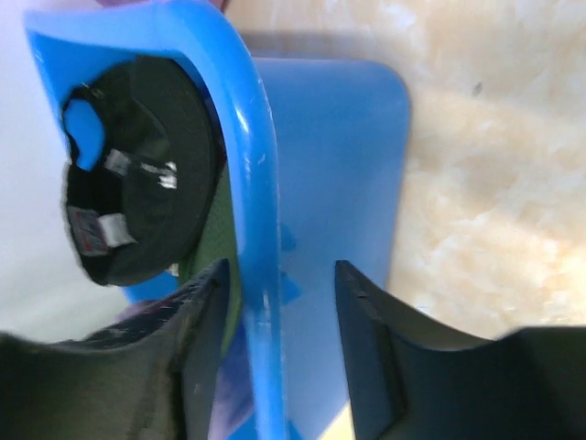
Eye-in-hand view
Find the distance between the spot at (428,258) and the camera. Answer: 218mm
Guess how far the spot at (37,161) is from the lens. Answer: 393mm
Would the spot at (294,130) be more than 320mm from the camera in this shot? Reply YES or NO. Answer: NO
Looking at this photo, would you say the spot at (412,244) is nearer to the camera than the spot at (128,48)? Reply YES or NO. Answer: NO
From where this photo was taken, how far away is the spot at (476,28)? Answer: 156mm
